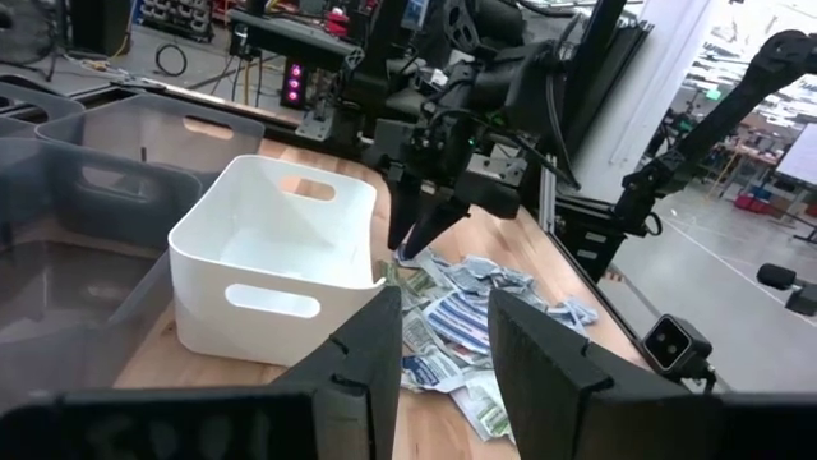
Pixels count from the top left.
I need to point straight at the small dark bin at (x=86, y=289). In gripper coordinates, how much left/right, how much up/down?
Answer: left by 26.9 cm / down by 9.6 cm
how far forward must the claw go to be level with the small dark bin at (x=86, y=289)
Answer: 19.2 cm
